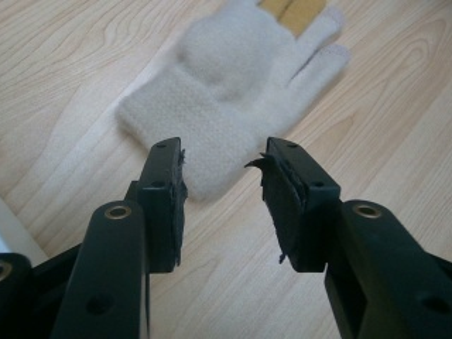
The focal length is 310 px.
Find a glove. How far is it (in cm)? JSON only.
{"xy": [226, 98], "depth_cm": 18.8}
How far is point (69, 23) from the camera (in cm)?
20.5
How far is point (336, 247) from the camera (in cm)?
7.8
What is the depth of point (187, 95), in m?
0.179
